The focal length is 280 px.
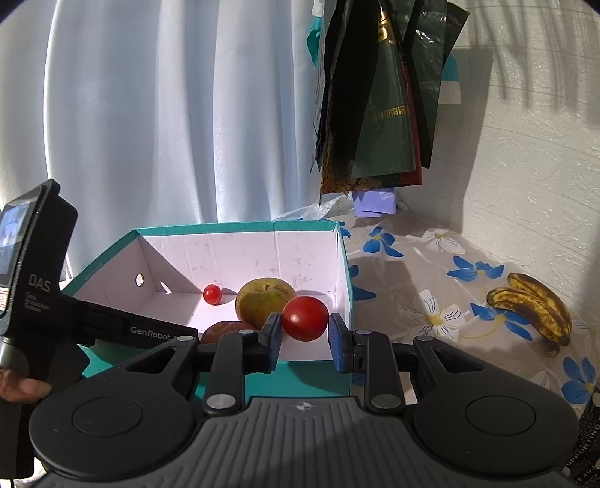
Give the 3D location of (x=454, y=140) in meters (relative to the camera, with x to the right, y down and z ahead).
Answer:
(0.290, -0.217, 0.451)

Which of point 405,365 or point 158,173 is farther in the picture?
point 158,173

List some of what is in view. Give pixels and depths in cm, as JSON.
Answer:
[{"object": "flowered tablecloth", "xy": [431, 262], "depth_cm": 43.2}, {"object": "red tomato", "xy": [304, 318], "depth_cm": 12.7}, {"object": "pale curtain", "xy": [168, 112], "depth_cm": 42.9}]

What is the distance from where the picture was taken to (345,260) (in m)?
0.25

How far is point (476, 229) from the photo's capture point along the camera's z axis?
1.541ft

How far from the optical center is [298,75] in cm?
48.2

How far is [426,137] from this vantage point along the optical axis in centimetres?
34.6

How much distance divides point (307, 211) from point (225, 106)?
29.5 centimetres

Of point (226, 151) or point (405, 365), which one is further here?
point (226, 151)

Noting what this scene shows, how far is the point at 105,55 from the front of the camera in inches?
12.15

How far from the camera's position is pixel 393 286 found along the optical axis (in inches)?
15.25

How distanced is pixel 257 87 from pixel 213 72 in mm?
92

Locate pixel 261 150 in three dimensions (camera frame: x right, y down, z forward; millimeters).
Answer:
(-85, -206, 532)

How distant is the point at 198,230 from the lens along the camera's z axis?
0.34 m

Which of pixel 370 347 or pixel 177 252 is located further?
pixel 177 252

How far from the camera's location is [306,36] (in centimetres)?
43.5

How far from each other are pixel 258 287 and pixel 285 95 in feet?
1.32

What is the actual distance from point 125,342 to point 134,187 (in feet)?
1.40
